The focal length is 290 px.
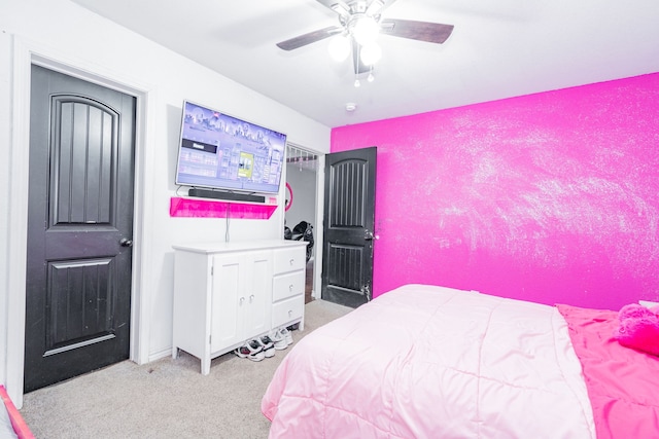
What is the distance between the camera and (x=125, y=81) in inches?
79.5

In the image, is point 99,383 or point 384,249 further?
point 384,249

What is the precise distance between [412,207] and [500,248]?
1.01m

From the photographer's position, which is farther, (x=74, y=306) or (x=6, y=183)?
(x=74, y=306)

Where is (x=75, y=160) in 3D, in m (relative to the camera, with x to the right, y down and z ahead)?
(-1.64, -0.38, 1.90)

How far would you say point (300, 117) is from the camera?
361cm

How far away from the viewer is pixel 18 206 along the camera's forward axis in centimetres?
162

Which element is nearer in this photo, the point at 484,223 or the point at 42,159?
the point at 42,159

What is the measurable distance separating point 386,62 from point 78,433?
3.05 meters

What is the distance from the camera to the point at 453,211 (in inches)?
128

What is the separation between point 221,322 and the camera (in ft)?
7.08

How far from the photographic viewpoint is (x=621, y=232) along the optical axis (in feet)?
8.17

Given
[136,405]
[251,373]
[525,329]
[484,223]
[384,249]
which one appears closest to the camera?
[525,329]

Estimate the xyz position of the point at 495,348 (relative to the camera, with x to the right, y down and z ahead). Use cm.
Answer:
(67, 52, 119)

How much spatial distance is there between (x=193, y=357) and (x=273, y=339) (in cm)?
63

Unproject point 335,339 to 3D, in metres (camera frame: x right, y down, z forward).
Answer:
(0.02, 0.51, 1.24)

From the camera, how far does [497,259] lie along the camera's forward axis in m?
3.01

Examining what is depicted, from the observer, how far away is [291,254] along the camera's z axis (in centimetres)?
279

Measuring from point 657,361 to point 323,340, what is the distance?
1.26 meters

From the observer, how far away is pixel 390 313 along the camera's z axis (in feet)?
5.22

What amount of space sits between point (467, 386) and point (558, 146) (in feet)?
8.95

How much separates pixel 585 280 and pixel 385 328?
238 cm

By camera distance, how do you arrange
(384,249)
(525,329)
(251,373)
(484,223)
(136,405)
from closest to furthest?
1. (525,329)
2. (136,405)
3. (251,373)
4. (484,223)
5. (384,249)
